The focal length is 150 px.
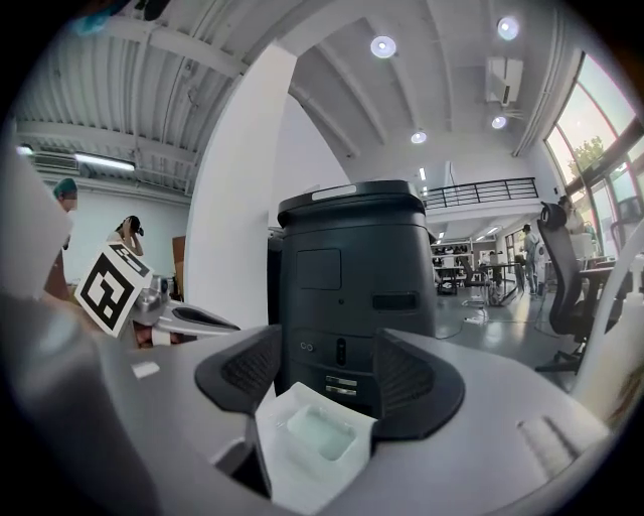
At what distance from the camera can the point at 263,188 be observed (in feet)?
1.627

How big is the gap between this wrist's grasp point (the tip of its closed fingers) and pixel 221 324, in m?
0.153

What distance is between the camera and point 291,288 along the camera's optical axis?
1.643ft

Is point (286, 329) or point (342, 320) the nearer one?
point (342, 320)

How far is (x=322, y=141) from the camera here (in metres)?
2.470

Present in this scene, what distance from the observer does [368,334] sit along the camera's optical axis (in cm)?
38.4

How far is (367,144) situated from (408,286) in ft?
19.820

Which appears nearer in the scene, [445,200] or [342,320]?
[342,320]

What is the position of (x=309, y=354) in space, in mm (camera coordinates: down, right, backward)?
(324, -50, -443)

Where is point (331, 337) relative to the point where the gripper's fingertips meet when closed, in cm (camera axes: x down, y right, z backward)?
(19.3, 2.7, -31.5)

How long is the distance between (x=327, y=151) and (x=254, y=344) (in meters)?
3.221

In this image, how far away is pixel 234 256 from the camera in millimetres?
409

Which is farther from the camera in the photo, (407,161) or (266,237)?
(407,161)

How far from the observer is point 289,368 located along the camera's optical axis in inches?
18.46

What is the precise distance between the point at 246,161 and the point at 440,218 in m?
5.369

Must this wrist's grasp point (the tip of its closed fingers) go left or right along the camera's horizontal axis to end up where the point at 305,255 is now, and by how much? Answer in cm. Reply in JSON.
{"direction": "left", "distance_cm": 5.6}

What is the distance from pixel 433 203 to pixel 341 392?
19.194 ft

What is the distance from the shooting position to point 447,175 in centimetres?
421.1

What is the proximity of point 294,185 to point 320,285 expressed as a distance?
5.511 ft

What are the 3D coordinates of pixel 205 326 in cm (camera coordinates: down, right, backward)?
(8.5, -14.2, -14.4)

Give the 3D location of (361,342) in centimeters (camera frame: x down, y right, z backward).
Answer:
(24.6, 10.4, -38.7)

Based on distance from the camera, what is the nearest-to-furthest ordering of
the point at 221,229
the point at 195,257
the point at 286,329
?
the point at 195,257, the point at 221,229, the point at 286,329

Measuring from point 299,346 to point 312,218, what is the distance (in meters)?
0.432

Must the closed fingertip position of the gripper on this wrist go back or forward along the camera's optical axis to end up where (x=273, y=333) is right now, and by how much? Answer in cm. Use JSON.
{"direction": "back", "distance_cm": 2.7}

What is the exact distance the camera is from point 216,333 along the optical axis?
0.141 metres

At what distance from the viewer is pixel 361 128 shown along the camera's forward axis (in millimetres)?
4049

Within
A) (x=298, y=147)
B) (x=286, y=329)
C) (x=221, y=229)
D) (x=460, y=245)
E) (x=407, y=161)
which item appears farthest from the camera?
(x=407, y=161)
